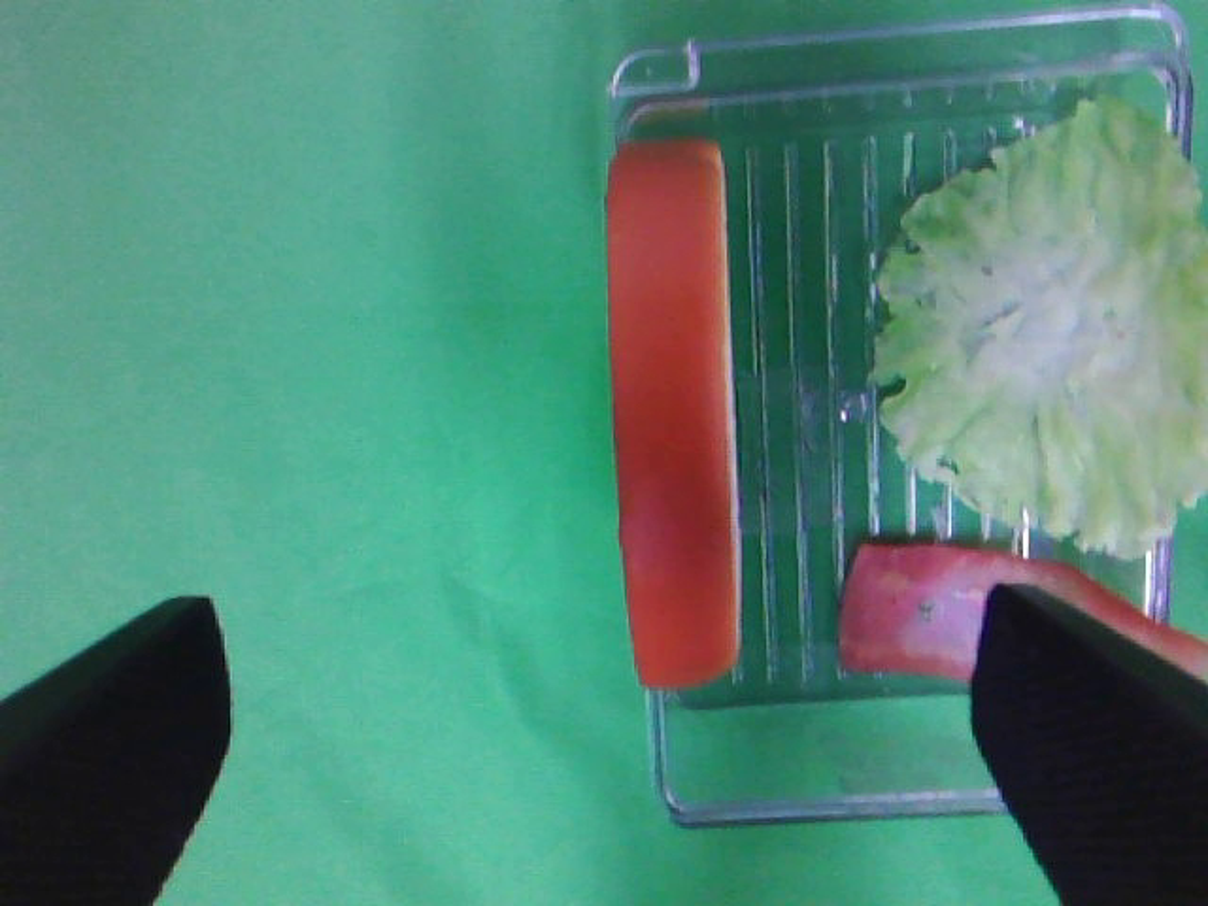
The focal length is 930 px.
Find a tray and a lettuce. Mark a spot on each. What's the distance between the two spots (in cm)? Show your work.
Tray: pixel (840, 123), depth: about 26.5 cm
Lettuce: pixel (1042, 350), depth: about 27.2 cm
Gap across the image: about 8.8 cm
Depth gap = 27.2 - 26.5 = 0.7 cm
Total distance = sqrt(gap across the image^2 + depth gap^2) = sqrt(8.8^2 + 0.7^2) = 8.8 cm
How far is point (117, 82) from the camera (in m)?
0.27
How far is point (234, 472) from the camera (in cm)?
28.8
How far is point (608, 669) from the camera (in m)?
0.30
